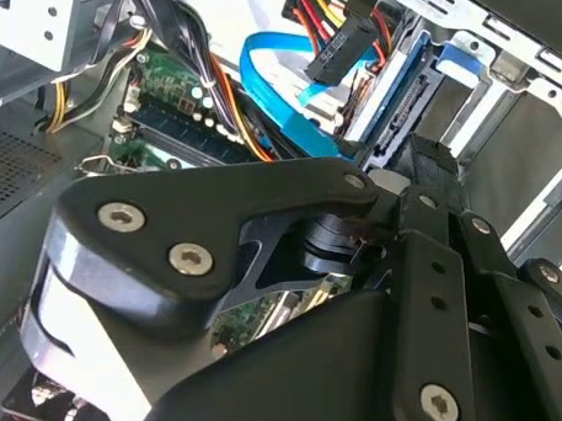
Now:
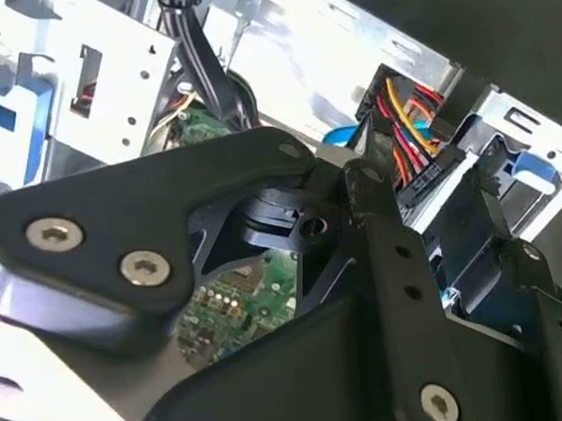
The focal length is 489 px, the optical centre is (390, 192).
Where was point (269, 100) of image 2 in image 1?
[230, 44]
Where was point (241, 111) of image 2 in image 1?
[188, 37]
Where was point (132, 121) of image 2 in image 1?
[52, 12]
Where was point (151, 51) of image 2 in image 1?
out of view
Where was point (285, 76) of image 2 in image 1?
[245, 19]
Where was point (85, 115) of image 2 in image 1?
[7, 5]
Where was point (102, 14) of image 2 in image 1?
out of view
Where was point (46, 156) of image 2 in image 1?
out of view
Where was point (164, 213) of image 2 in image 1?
on the gripper
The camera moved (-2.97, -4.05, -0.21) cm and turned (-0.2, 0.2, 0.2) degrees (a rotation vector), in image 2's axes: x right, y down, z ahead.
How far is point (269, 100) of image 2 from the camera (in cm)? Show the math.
In image 1: (230, 44)
Lens distortion: small
With the camera's turn undone = (230, 44) rotated by (0.2, -0.2, -0.2) degrees = (227, 43)
Shift in y = 43 - 100 = -57 px
Pixels from centre = 43 - 192 = -149 px
Depth = (focal length * move down - pixels from centre * move ahead) / shift = (489 * (-4.05) - (-149) * (-0.21)) / (-57) = (-1980.45 - 31.29) / (-57) = -2011.74 / (-57) = 35.3 cm
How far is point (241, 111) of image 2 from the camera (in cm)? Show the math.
In image 1: (188, 37)
Lens distortion: small
With the camera's turn undone = (188, 37) rotated by (0.2, -0.2, -0.2) degrees = (185, 36)
Shift in y = 36 - 111 = -75 px
Pixels from centre = 36 - 192 = -156 px
Depth = (focal length * move down - pixels from centre * move ahead) / shift = (489 * (-4.05) - (-156) * (-0.21)) / (-75) = (-1980.45 - 32.76) / (-75) = -2013.21 / (-75) = 26.8 cm
